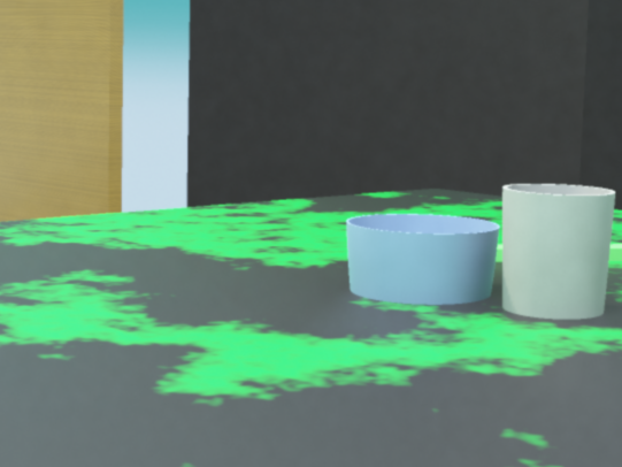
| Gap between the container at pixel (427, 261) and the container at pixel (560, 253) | 1.0cm |
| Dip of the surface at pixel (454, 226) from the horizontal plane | 87 deg |
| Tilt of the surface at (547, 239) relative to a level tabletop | 88 deg |
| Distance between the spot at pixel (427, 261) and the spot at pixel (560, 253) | 7.9cm |
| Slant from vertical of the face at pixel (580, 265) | 3 deg |
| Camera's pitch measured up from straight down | 82 deg |
